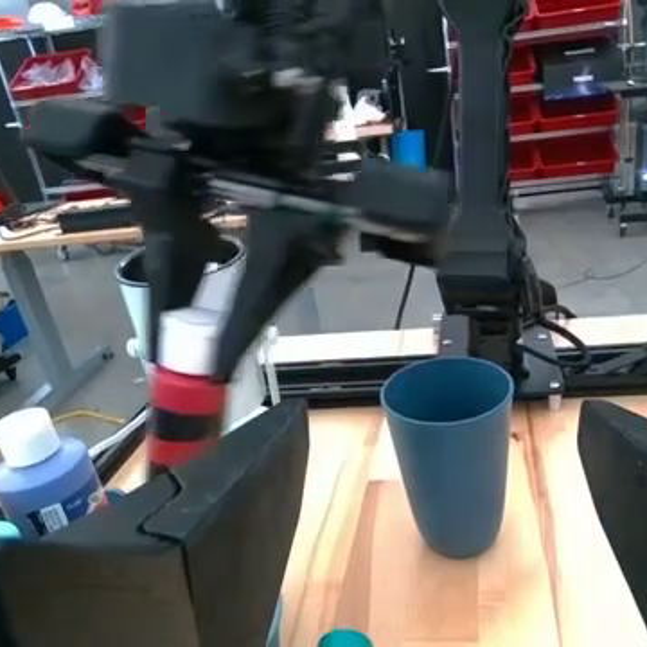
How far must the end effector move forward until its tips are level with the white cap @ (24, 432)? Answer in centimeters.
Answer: 17.7 cm.
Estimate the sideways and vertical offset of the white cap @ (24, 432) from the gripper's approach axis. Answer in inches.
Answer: Left by 8.3 in / down by 4.1 in.
